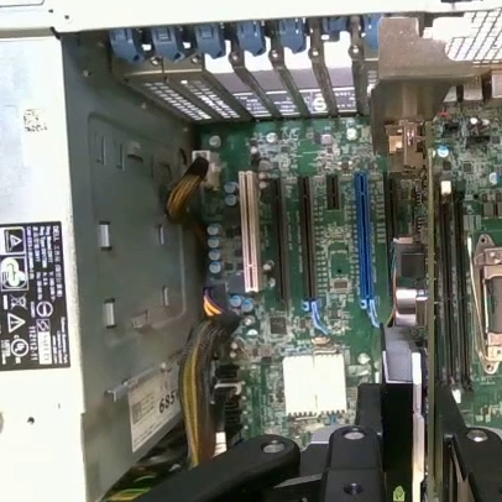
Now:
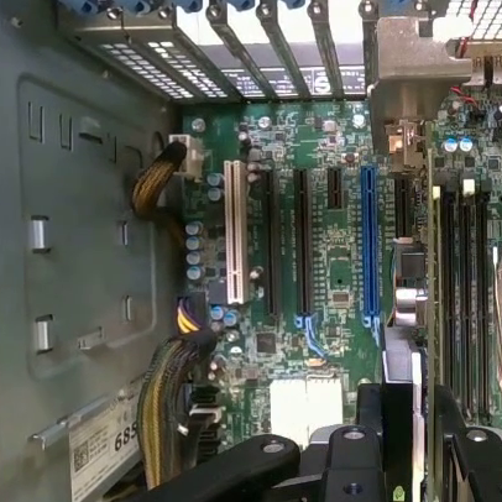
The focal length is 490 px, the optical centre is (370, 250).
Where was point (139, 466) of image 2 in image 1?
[176, 428]
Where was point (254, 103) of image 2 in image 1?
[261, 121]
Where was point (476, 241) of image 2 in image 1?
[455, 233]
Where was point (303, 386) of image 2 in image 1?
[311, 361]
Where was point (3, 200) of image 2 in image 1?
[81, 210]
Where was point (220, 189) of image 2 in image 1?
[236, 196]
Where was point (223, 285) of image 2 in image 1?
[240, 276]
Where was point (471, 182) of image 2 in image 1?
[448, 183]
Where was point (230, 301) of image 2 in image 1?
[247, 290]
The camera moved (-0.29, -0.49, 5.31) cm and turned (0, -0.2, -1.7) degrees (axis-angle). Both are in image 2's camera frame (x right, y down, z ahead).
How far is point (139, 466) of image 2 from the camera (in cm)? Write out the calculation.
Match in image 1: (176, 428)
Lens distortion: small
Without the rotation = (176, 428) rotated by (0, 0.2, 1.7) degrees = (173, 422)
Parallax in y = 422 − 466 = -44 px
Pixels from centre = 422 − 250 = 172 px
Depth = (focal length × move down − pixels from centre × move ahead) / parallax = (490 × (-0.49) − 172 × 5.31) / (-44) = (-240.1 − 913.32) / (-44) = -1153.42 / (-44) = 26.2 cm
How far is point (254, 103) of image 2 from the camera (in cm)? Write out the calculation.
Match in image 1: (261, 121)
Lens distortion: small
Without the rotation = (261, 121) rotated by (0, 0.2, 1.7) degrees = (267, 118)
Parallax in y = 118 − 103 = 15 px
Pixels from centre = 118 − 250 = -132 px
Depth = (focal length × move down − pixels from centre × move ahead) / parallax = (490 × (-0.49) − (-132) × 5.31) / 15 = (-240.1 − (-700.92)) / 15 = 460.82 / 15 = 30.7 cm
